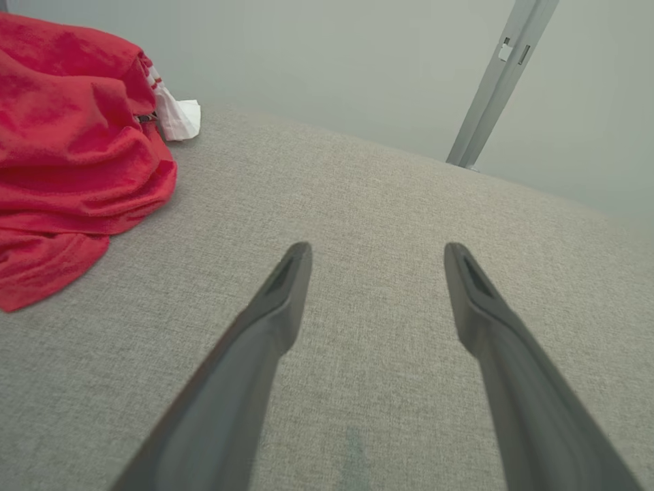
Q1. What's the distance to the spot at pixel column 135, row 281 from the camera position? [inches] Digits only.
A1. 8.3

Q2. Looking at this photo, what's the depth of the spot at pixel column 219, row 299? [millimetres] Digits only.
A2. 210

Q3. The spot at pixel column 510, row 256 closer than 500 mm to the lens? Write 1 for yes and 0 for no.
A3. 1

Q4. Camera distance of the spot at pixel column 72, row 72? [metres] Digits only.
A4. 0.225

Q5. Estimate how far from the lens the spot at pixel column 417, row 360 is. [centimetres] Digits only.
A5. 19.8

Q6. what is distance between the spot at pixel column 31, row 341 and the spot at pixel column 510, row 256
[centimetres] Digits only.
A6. 32.9

